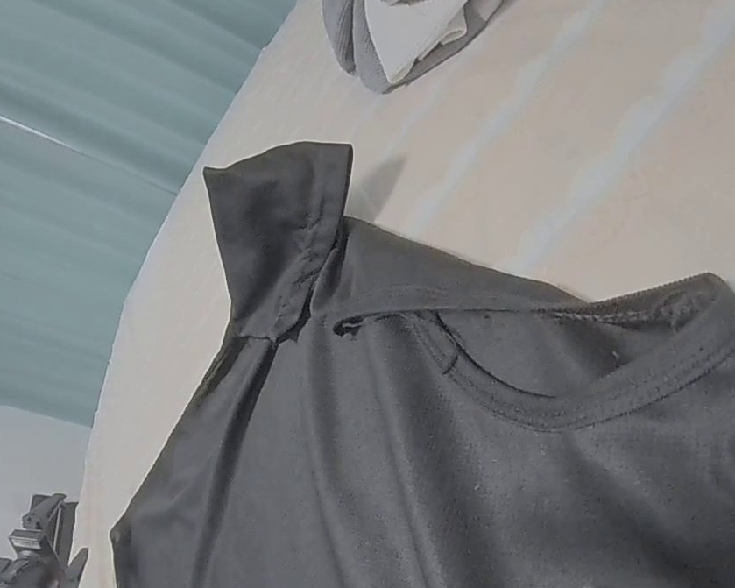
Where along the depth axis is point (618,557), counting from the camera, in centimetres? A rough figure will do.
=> 10 cm, roughly.
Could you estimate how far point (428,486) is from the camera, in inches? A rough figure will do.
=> Approximately 6 in.
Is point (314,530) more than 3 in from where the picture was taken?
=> Yes.
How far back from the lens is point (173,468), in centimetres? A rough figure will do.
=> 39 cm.
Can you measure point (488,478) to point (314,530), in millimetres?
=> Roughly 104 mm.
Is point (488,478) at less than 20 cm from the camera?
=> Yes.
